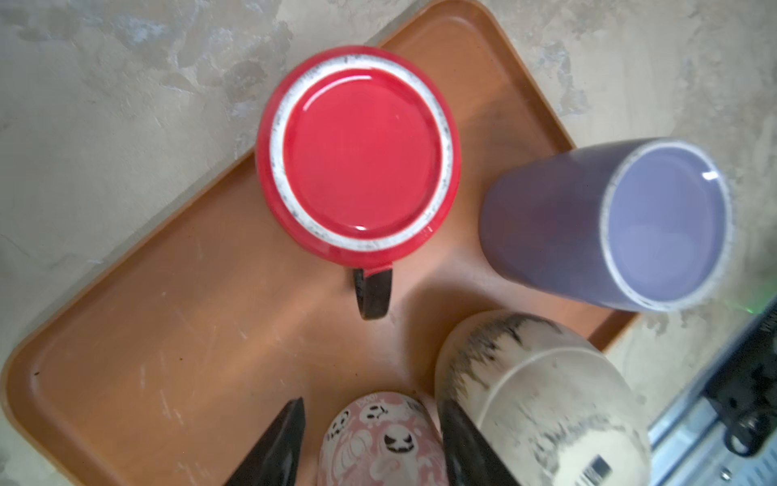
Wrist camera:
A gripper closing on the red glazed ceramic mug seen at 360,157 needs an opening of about 7.7 centimeters.
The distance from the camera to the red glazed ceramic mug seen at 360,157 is 10.4 centimeters.
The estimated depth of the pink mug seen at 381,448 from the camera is 14.7 centimeters.
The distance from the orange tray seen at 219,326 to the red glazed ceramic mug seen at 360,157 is 14.7 centimeters.
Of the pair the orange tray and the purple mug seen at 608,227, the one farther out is the orange tray.
